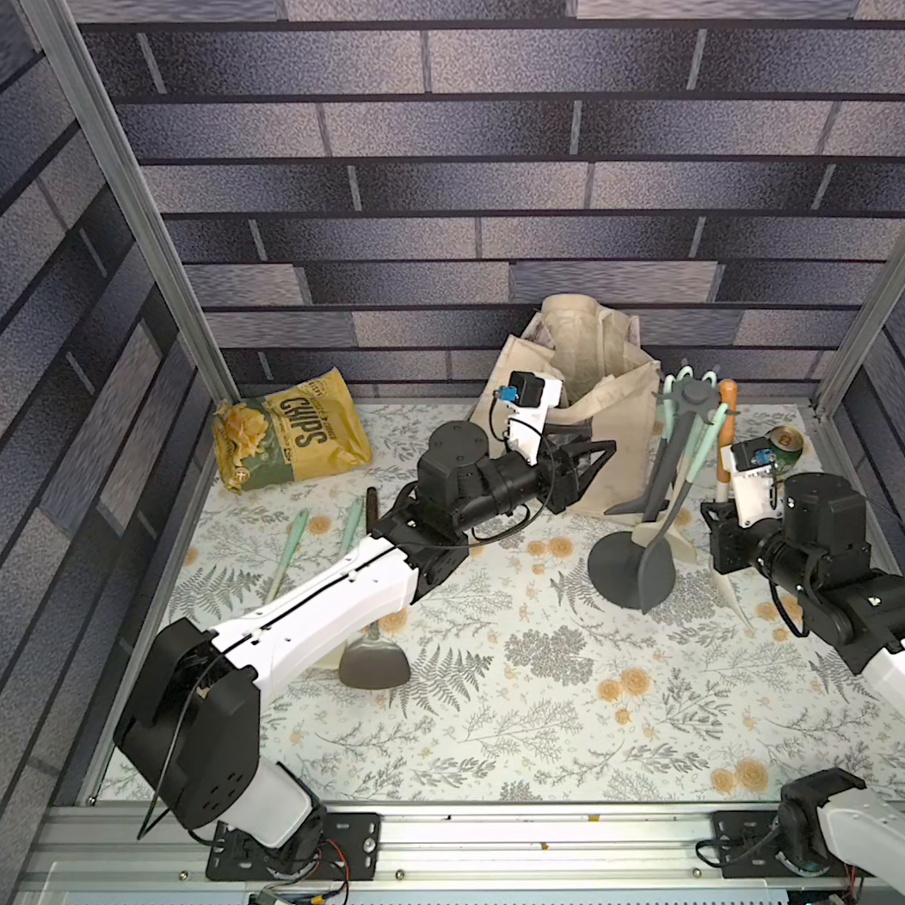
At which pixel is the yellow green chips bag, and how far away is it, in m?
(315, 426), 1.097 m
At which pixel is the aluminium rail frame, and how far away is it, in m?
(591, 891), 0.753 m
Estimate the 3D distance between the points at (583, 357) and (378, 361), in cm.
39.1
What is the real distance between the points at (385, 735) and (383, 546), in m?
0.40
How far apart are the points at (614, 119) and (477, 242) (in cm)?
27.2
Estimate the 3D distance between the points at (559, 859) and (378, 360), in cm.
86.0
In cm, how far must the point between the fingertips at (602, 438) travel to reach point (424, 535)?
24.1
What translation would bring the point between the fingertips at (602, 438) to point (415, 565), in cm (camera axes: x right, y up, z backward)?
-19.6, -12.2, 14.2
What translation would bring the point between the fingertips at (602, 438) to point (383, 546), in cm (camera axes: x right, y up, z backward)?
-22.7, -10.6, 13.5
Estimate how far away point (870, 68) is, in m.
0.82
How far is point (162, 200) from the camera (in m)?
0.95
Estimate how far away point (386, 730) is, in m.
0.84
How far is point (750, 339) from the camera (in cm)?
117.0
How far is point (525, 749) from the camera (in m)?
0.83
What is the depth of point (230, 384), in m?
1.24
